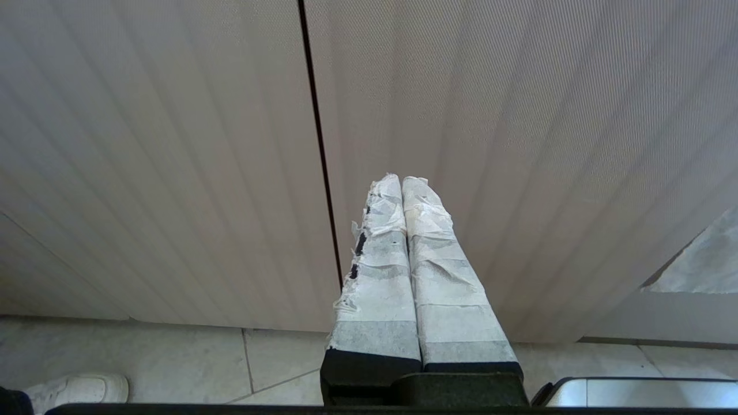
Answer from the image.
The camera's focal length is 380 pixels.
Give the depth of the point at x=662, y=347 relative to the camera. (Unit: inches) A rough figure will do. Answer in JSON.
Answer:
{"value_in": 27}
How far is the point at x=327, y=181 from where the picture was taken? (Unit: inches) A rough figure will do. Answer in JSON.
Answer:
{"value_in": 14}
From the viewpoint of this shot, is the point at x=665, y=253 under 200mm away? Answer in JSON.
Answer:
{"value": false}
